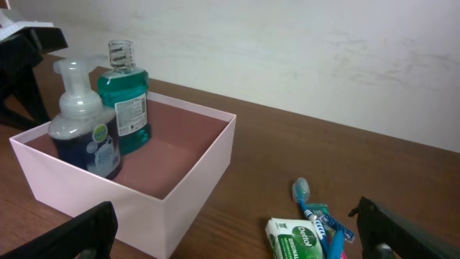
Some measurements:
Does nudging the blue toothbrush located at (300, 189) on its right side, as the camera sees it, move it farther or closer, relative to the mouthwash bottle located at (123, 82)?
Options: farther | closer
closer
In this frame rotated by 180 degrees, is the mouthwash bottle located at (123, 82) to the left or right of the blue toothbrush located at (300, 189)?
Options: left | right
right
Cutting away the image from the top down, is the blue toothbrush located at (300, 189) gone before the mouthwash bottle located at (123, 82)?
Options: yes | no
no
